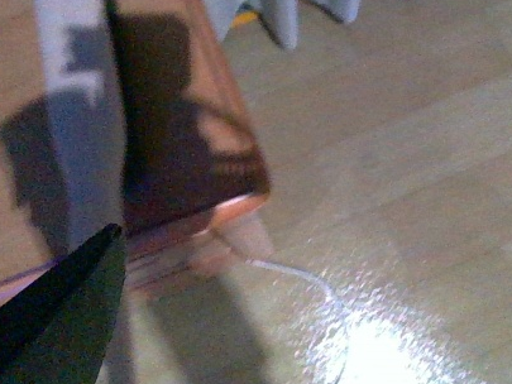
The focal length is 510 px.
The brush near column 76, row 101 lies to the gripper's left.
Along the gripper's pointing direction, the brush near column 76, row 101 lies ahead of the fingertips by 16.1 cm.
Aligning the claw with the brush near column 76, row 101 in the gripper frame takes 11.8 cm to the left and 5.0 cm down.
